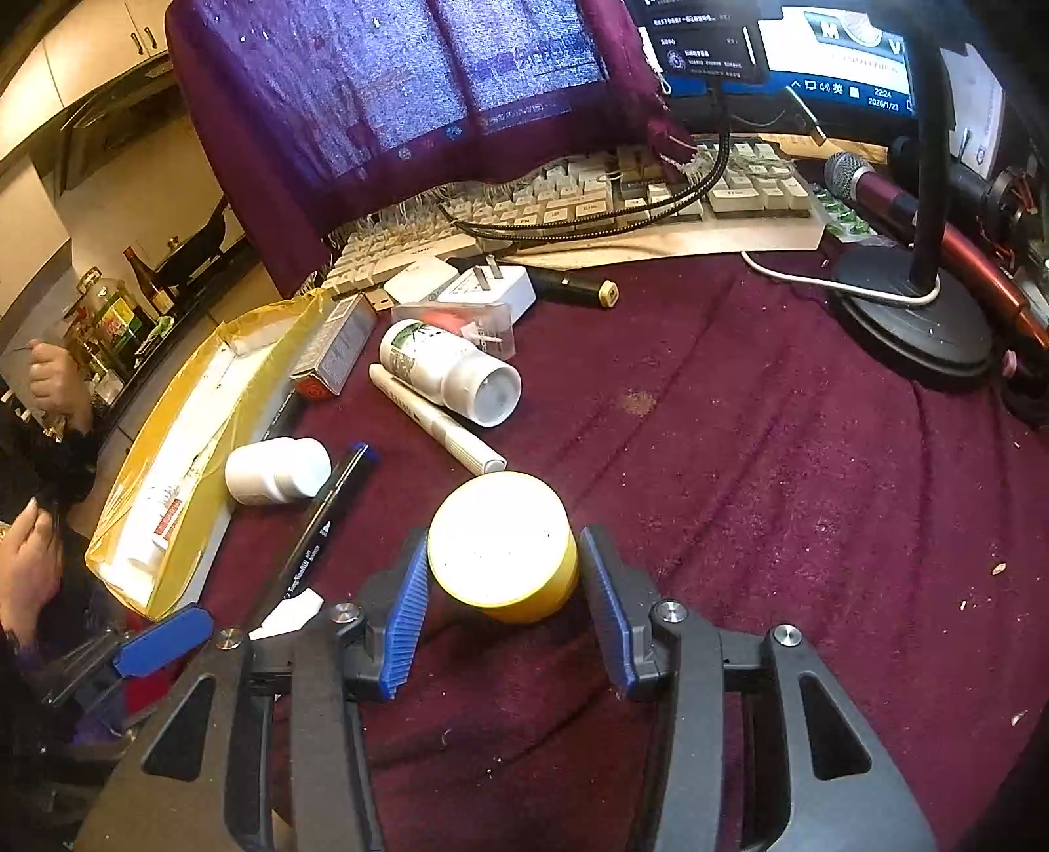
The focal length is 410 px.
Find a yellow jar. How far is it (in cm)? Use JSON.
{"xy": [499, 538], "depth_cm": 10.1}
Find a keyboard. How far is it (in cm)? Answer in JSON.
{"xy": [591, 191], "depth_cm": 25.4}
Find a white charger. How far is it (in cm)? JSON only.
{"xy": [486, 289], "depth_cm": 21.3}
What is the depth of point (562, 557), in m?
0.094
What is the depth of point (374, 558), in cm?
15.3
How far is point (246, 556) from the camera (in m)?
0.181
